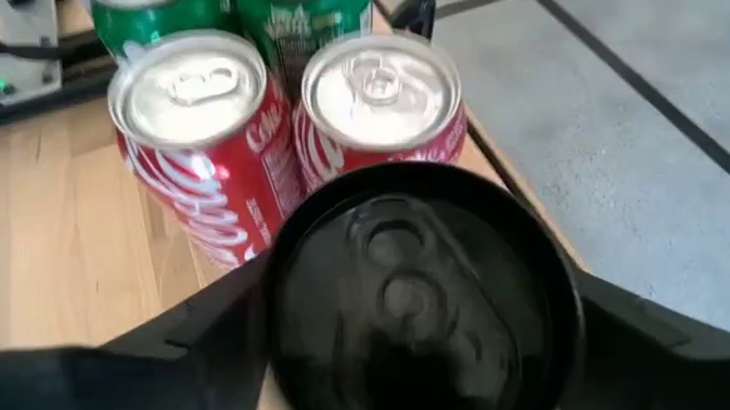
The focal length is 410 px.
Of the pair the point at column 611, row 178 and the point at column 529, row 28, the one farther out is the point at column 529, row 28.
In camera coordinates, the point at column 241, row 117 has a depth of 139 millimetres.
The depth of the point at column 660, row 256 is 1247 millimetres.
